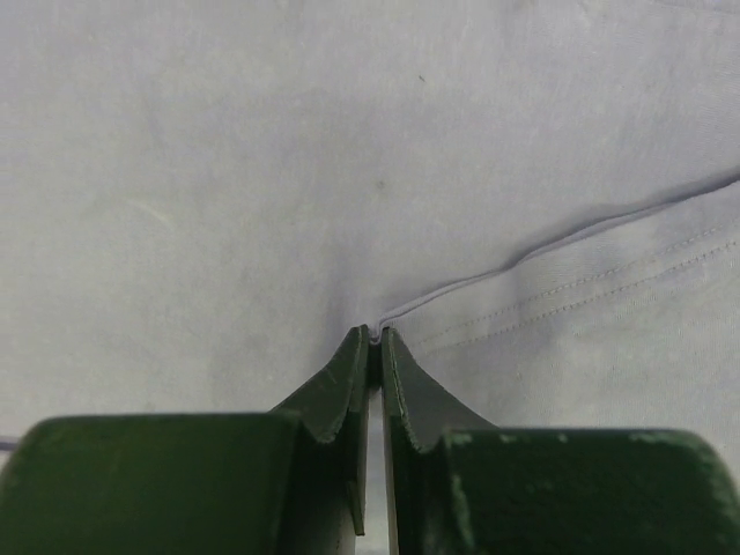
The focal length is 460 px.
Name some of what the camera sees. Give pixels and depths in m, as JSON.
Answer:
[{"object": "shirt", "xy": [231, 174], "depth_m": 0.162}]

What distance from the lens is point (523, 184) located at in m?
0.159

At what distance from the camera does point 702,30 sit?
0.145 metres

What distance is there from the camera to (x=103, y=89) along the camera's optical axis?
0.512 feet

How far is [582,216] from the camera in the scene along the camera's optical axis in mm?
161

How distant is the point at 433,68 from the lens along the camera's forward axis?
15.1 cm

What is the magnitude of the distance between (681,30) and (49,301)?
0.246m

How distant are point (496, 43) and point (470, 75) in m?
0.013

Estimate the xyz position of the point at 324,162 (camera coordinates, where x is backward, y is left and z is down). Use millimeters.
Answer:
(-160, 19, -43)

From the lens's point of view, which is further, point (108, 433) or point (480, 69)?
point (480, 69)

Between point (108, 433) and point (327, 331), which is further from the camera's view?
point (327, 331)

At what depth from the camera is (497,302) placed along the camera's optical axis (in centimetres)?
16.8

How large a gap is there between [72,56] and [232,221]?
77mm

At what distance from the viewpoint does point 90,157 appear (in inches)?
6.39

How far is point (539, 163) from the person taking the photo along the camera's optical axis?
15.7 centimetres

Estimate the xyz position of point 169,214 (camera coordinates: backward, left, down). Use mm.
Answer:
(-166, 77, -26)

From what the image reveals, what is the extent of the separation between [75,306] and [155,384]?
0.043 m

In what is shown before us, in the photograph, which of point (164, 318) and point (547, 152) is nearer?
point (547, 152)
